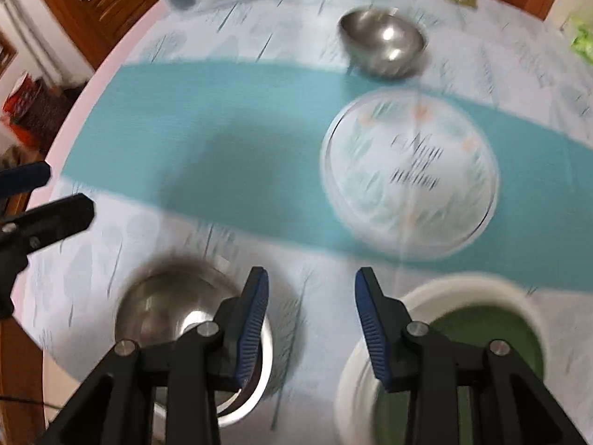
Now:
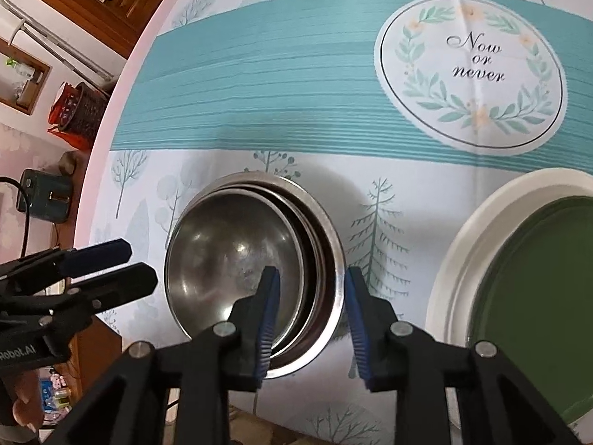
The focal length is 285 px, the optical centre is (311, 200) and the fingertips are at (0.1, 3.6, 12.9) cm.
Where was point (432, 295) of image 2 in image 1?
[340, 385]
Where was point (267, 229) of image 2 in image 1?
[208, 299]
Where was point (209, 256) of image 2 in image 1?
[156, 322]
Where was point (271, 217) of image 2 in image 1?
[211, 290]
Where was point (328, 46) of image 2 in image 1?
[283, 125]
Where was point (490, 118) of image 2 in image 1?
[417, 222]
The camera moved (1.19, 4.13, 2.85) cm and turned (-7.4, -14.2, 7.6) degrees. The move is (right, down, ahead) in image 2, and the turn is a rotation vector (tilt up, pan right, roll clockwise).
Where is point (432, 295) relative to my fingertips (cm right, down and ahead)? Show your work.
Match in image 1: (340, 385)
Lens distortion: too large to triangulate
Estimated depth ≈ 17.7 cm
Right of the camera ≈ 8.4 cm
Down from the camera ≈ 6.5 cm
Offset = (right, down, depth) − fingertips = (8.4, 6.5, 17.7) − (0.1, 3.6, 12.9) = (8.3, 2.9, 4.8) cm
Between the fingers? no
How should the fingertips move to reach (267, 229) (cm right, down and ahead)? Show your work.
Match in image 1: (208, 299)
Lens distortion: too large to triangulate
Estimated depth ≈ 16.9 cm
Right of the camera = (x − centre x) × depth ÷ focal length = (267 − 311) × 16.9 ÷ 285 = -2.6 cm
Down from the camera = (y − centre y) × depth ÷ focal length = (229 − 200) × 16.9 ÷ 285 = 1.7 cm
Offset = (right, down, depth) − fingertips = (-2.6, 1.7, 16.9) − (0.1, 3.6, 12.9) = (-2.7, -1.9, 4.0) cm
Between the fingers? no
